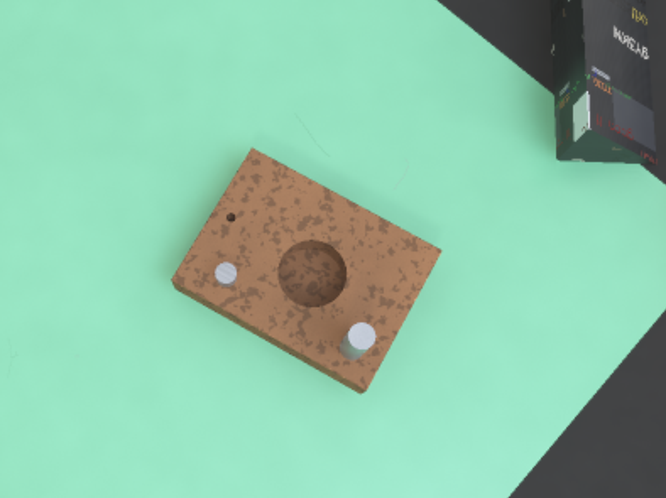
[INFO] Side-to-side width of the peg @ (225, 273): 1 cm
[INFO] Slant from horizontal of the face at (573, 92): 90 deg
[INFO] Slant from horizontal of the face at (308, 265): 0 deg
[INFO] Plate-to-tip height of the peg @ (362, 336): 3 cm
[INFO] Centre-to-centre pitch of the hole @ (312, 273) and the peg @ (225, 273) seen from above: 4 cm
